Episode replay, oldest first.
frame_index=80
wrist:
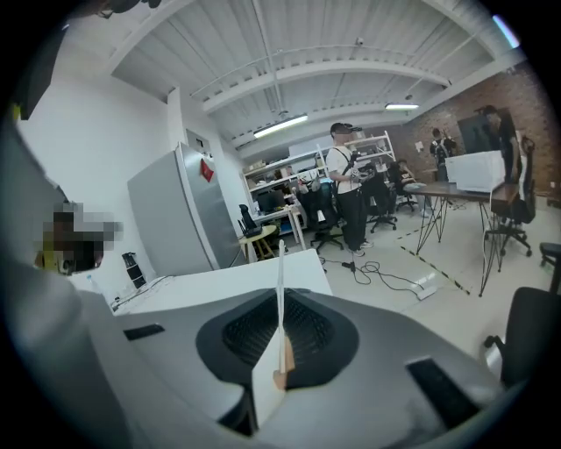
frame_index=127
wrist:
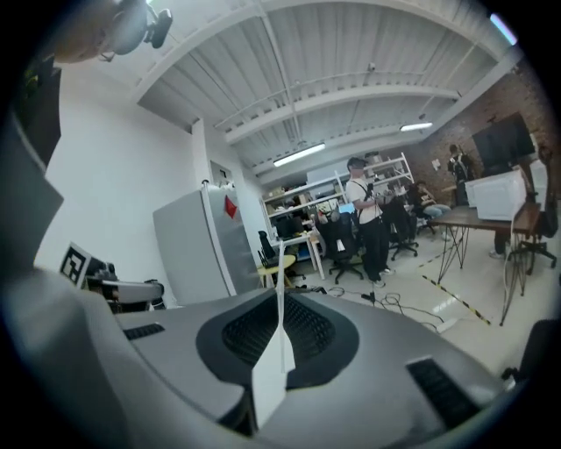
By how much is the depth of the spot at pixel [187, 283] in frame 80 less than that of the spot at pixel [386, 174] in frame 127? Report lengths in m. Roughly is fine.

2.3 m.

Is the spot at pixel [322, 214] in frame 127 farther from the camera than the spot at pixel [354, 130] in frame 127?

No.

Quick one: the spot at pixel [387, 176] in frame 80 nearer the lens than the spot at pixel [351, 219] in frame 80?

No.

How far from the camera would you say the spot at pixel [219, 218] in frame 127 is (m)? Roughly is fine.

0.8 m.

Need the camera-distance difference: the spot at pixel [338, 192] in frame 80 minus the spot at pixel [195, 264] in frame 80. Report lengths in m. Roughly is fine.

0.8 m.

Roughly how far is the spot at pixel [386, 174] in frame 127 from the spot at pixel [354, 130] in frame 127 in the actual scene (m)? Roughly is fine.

1.4 m.

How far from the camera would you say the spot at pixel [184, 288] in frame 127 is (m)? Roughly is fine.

0.7 m.

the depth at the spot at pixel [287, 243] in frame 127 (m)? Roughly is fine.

2.7 m.

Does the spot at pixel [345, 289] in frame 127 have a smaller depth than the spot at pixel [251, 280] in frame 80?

No.

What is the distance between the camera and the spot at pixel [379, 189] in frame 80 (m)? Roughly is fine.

1.8 m.

